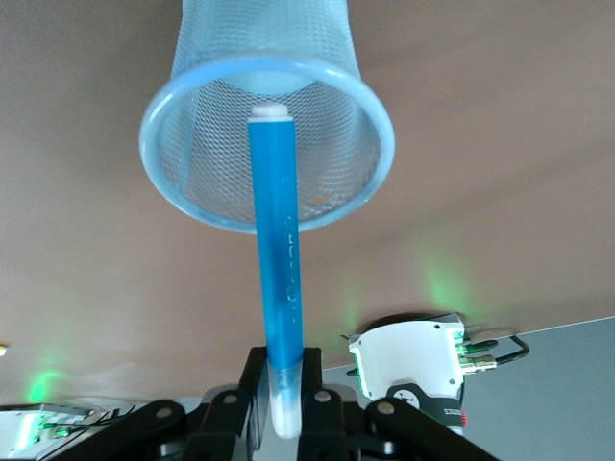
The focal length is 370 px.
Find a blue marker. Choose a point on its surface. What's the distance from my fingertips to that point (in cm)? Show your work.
Where the fingertips would meet: pixel (285, 367), depth ≈ 16.4 cm
Blue marker: pixel (278, 279), depth ≈ 13.6 cm
Forward = object depth - fingertip depth = 13.6 - 16.4 = -2.8 cm
Right of the fingertips ≈ -0.1 cm
Down from the fingertips ≈ -4.3 cm
Total distance = √(forward² + right² + down²) = √((-2.8)² + (-0.1)² + (-4.3)²) = 5.1 cm
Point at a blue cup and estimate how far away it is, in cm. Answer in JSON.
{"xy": [221, 202], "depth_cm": 16.7}
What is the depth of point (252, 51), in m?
0.102
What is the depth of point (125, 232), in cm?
33.5
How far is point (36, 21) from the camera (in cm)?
18.1
